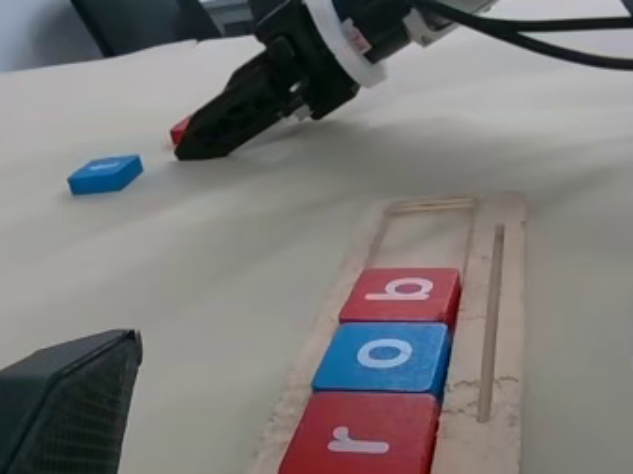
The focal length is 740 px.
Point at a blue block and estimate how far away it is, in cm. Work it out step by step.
Location: (369, 356)
Edges: (326, 355), (447, 361)
Size in pixels = √((447 - 326)² + (361 - 355)²) = 121 px
Real size ≈ 3.0 cm
Depth = focal length · real size / size in pixels = 740 · 3.0 / 121 = 18.3 cm
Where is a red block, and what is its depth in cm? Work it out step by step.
Location: (362, 446)
Edges: (289, 448), (433, 448)
Size in pixels = 433 - 289 = 144 px
Real size ≈ 3.0 cm
Depth = focal length · real size / size in pixels = 740 · 3.0 / 144 = 15.4 cm
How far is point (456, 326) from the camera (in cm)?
19.3
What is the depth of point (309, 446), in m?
0.15
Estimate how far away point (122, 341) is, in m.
0.10
